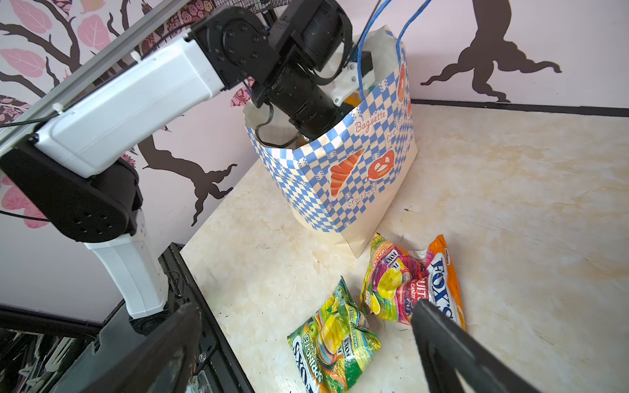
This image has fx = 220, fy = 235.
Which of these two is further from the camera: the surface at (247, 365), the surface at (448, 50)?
The surface at (448, 50)
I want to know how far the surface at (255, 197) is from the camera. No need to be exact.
27 inches
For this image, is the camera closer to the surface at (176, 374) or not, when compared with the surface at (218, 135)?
Yes
